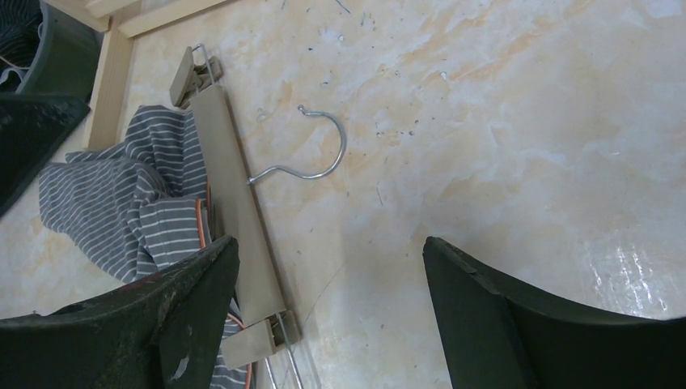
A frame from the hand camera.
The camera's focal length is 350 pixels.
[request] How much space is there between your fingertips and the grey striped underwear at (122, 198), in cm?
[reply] 22.6 centimeters
